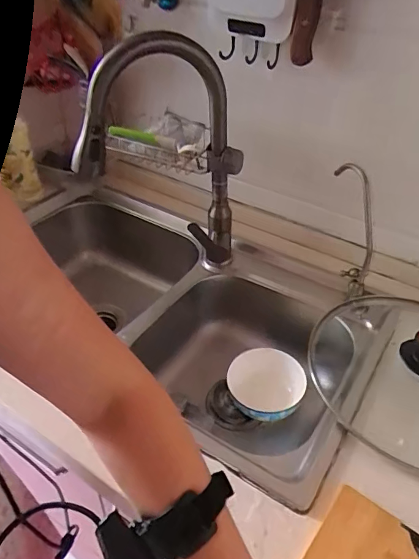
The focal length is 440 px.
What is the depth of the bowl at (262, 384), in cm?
77.6
